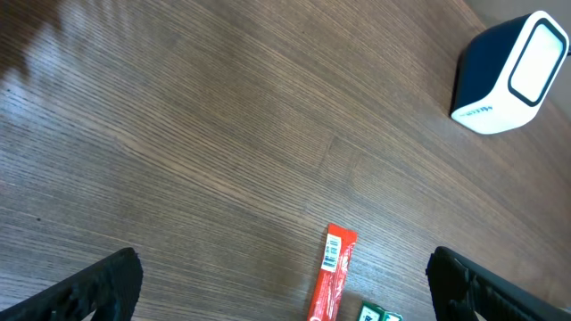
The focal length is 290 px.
1. Determine how far the end effector tips are from the red packet @ x=342, y=237.
201 millimeters
